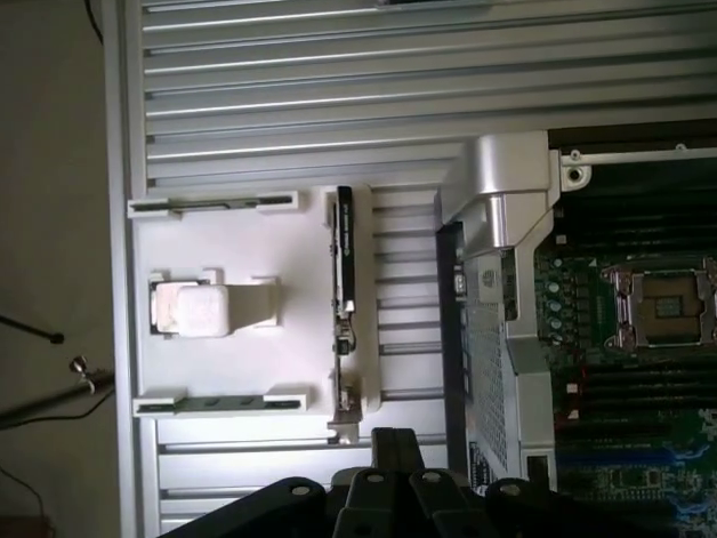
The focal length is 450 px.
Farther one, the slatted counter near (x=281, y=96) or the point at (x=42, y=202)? the point at (x=42, y=202)
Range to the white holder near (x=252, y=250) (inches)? 15.5 in
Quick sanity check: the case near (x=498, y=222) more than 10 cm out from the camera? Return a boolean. true
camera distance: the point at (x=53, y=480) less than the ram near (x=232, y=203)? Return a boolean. false
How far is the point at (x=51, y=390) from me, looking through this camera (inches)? 51.7 in
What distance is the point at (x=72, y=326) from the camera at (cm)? 131.8 cm
